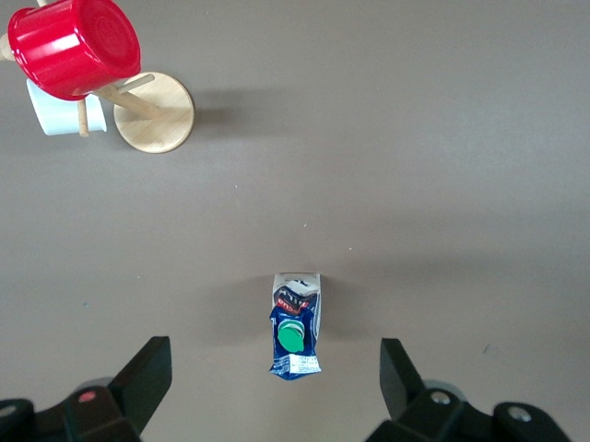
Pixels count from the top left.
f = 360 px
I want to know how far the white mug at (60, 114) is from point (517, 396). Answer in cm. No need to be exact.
Just about 82 cm.
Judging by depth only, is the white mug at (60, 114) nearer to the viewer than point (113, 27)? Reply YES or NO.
NO
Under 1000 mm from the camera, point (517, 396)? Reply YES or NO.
YES
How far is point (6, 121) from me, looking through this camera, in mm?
Around 574 mm.
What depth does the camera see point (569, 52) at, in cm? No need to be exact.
56 cm.
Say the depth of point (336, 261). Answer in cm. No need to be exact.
Close to 60 cm.
